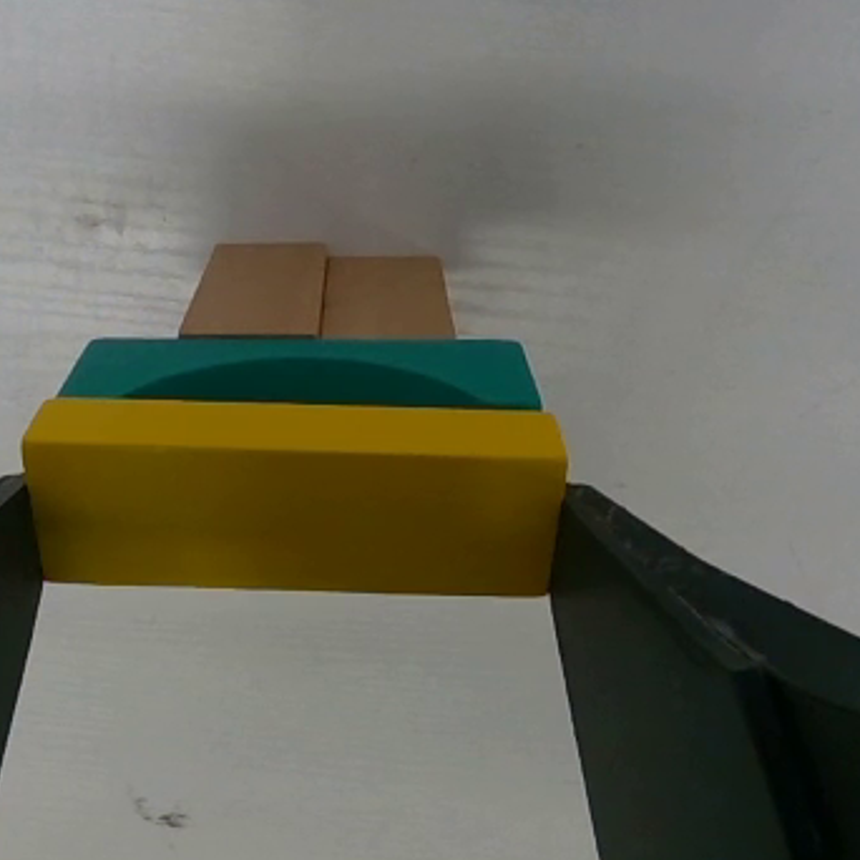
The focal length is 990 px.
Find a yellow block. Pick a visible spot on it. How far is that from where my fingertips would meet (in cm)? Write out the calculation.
Where the fingertips would meet: pixel (298, 502), depth ≈ 14.9 cm
Yellow block: pixel (152, 489), depth ≈ 13.5 cm
Ahead = object depth − fingertip depth = 13.5 − 14.9 = -1.4 cm
Right of the fingertips ≈ -2.0 cm
Down from the fingertips ≈ -0.3 cm
Total distance = √(ahead² + right² + down²) = √((-1.4)² + (-2.0)² + (-0.3)²) = 2.5 cm
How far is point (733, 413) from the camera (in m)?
0.229
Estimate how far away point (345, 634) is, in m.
0.262
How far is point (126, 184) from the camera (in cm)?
20.9
